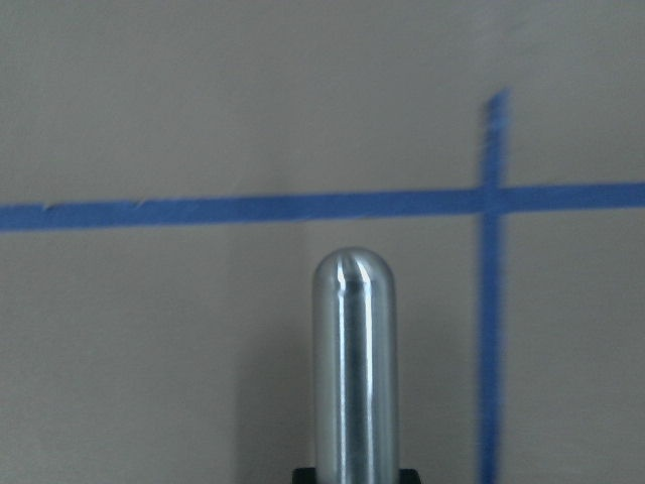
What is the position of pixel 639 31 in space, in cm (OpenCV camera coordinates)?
(12.6, -8.5, 18.5)

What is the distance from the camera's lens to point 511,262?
18.4 cm

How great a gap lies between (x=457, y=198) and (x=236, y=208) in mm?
85

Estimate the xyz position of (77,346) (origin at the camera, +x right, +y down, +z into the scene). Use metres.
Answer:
(-0.093, 0.038, 0.177)

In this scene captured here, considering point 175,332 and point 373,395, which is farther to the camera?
point 175,332

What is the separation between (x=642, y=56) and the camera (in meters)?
0.185

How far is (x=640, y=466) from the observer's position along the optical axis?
7.41 inches

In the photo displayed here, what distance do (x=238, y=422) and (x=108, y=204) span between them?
96 mm

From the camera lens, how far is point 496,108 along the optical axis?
0.183m

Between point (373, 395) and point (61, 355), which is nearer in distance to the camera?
point (373, 395)

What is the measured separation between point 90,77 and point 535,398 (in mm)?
212

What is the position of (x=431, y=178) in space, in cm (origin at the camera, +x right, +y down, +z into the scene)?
(4.2, -2.6, 18.2)

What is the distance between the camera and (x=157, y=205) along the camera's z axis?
0.177 metres

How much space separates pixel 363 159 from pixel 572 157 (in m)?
0.083

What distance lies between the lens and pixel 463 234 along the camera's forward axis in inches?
7.21

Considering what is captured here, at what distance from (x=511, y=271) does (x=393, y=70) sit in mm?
91

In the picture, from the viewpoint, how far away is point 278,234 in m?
0.179

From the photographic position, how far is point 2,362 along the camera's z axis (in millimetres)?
175

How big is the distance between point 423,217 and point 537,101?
6.4 cm

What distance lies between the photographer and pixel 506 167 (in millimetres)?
184
